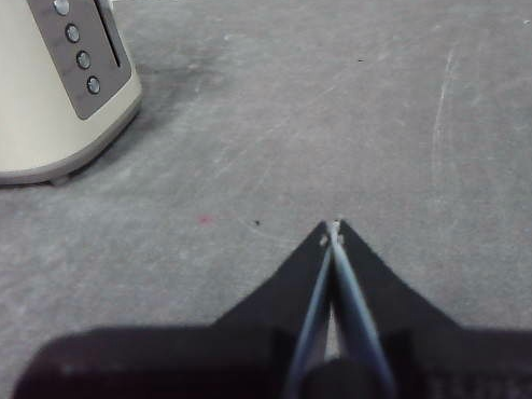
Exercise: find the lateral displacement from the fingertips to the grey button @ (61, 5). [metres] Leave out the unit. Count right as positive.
-0.187
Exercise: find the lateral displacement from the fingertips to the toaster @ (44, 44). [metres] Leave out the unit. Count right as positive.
-0.193
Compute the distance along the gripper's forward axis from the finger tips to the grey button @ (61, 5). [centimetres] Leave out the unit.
24.4
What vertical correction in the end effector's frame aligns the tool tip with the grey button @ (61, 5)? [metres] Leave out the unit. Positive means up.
0.036
